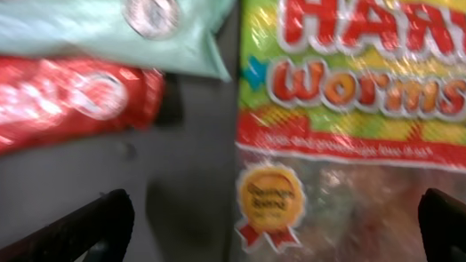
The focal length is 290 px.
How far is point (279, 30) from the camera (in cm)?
10.3
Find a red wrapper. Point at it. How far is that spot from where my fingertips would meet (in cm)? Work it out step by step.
Where the fingertips would meet: pixel (274, 205), depth ~ 9.5 cm
Red wrapper: pixel (64, 99), depth ~ 8.6 cm
Ahead = object depth - fingertip depth = 8.6 - 9.5 = -0.9 cm
Right of the fingertips ~ -6.3 cm
Down from the fingertips ~ -3.5 cm
Straight-line distance = sqrt(ahead**2 + right**2 + down**2) = sqrt((-0.9)**2 + (-6.3)**2 + (-3.5)**2) = 7.3 cm
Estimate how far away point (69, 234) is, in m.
0.07
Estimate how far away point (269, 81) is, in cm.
10.5
